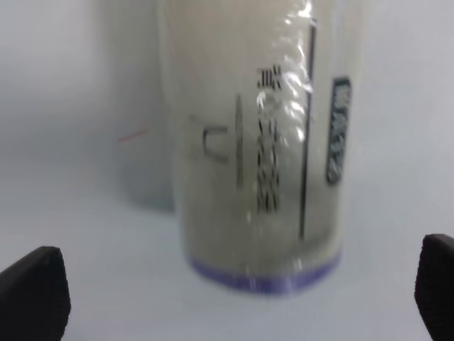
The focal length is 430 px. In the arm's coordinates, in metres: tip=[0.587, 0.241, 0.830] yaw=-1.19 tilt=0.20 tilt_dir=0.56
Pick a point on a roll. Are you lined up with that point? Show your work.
Roll: at (259, 149)
Spot straight below the gripper: (242, 238)
Gap right in the image ≈ 0.006 m
Gap up in the image ≈ 0.031 m
Image right, in the arm's axes = (cos(yaw), sin(yaw)) = (cos(-1.19), sin(-1.19)) = (0.372, -0.928)
Image up, in the arm's axes = (-sin(yaw), cos(yaw)) = (0.928, 0.372)
Move = gap right × image right + gap up × image up = 0.006 × (0.372, -0.928) + 0.031 × (0.928, 0.372) = (0.031, 0.006) m
Goal = tip + move = (0.587, 0.241) + (0.031, 0.006) = (0.618, 0.247) m
Length of the move = √(0.031² + 0.006²) = 0.032 m
Lined up (within 0.02 m)? 0.032 ≥ 0.02, so no
